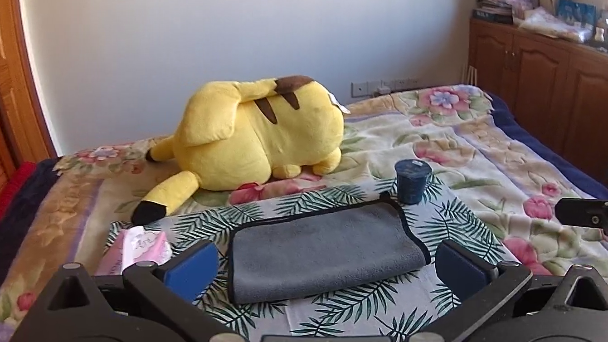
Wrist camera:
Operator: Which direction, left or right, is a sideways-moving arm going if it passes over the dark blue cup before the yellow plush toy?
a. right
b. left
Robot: b
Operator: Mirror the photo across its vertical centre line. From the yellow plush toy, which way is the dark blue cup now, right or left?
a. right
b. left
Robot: b
